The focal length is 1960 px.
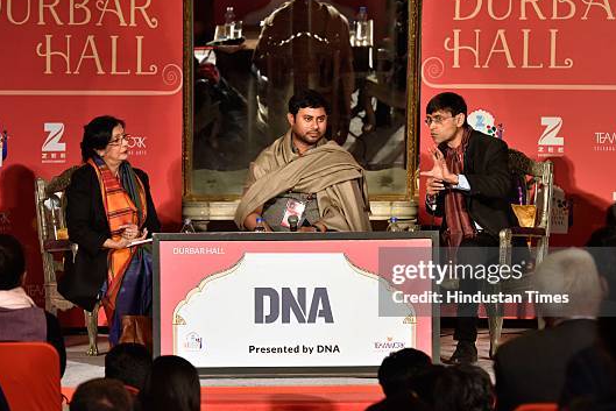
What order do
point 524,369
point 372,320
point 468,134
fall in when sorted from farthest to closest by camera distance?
point 468,134 → point 372,320 → point 524,369

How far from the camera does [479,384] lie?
5.58m

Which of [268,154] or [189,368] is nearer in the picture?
[189,368]

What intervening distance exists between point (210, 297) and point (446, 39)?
4.42 m

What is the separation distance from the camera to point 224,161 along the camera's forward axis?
521 inches

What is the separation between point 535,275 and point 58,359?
150 cm

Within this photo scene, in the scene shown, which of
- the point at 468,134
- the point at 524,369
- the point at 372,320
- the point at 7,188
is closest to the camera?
the point at 524,369

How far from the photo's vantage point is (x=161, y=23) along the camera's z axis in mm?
12795

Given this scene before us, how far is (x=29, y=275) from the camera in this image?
12.7 m

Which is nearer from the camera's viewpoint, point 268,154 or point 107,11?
point 268,154

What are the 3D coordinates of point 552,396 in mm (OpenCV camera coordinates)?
(593, 463, 4754)

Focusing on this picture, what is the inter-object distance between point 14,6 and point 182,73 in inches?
45.8

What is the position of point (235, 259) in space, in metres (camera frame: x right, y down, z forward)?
(-0.32, 0.24, 8.73)

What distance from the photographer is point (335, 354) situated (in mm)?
8758

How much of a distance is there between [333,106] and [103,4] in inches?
68.7

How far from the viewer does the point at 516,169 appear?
37.9 feet

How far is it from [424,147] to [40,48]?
2.57 meters

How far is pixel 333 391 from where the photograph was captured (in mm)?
8669

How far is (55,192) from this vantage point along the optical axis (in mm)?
11517

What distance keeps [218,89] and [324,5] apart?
0.91 metres

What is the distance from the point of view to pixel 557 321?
16.0 ft

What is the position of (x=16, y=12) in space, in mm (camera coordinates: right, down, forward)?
(-1879, -1248, 12654)
